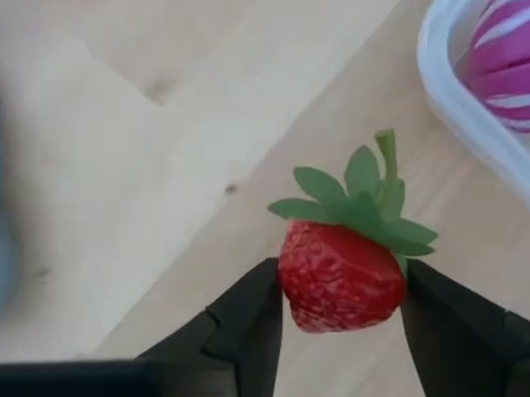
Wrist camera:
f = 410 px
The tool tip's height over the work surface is 6 cm.
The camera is 17 cm above the work surface.
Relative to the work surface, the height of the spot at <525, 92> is 4 cm.
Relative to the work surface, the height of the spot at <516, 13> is 5 cm.
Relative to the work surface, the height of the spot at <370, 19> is 0 cm.
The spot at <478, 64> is 4 cm above the work surface.
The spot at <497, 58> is 4 cm above the work surface.
